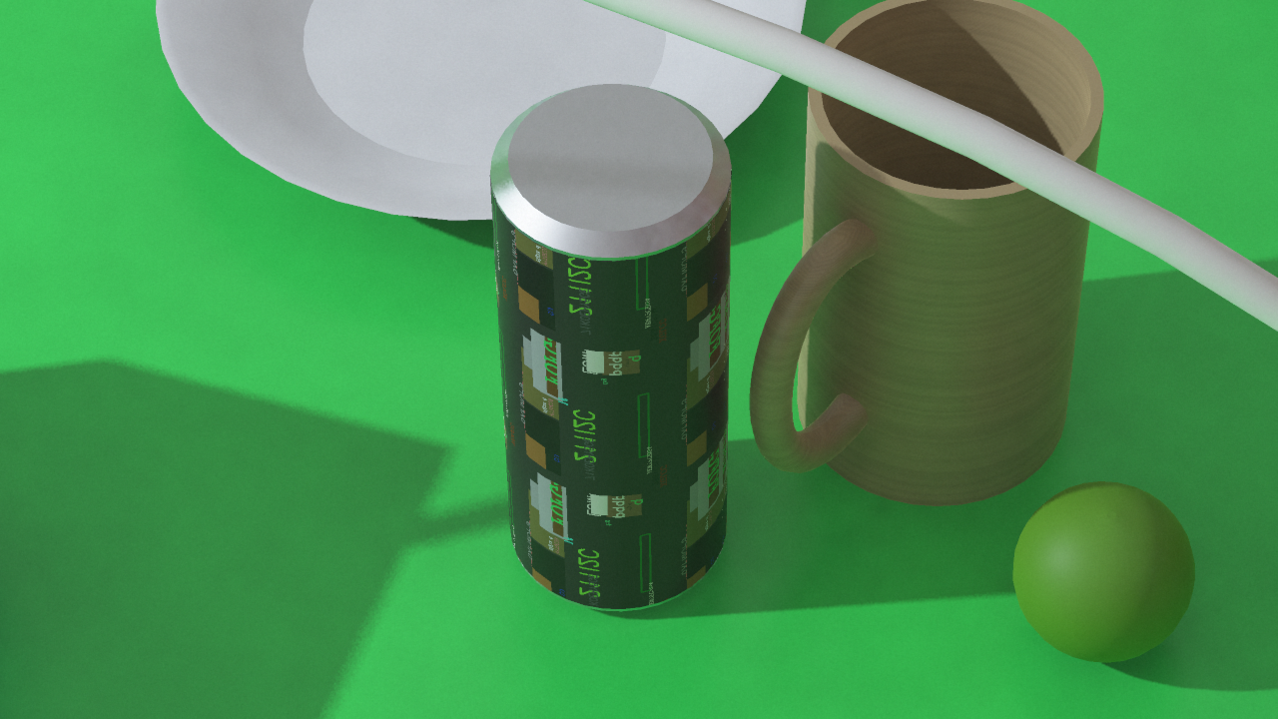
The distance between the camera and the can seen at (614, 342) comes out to 814 mm.
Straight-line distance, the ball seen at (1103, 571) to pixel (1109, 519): 13 mm.
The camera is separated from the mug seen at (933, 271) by 849 mm.
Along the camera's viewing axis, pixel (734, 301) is 959 mm out.
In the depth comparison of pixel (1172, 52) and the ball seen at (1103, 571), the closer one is the ball seen at (1103, 571).
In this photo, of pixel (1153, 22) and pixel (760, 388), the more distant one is pixel (1153, 22).
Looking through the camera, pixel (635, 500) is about 857 mm away.
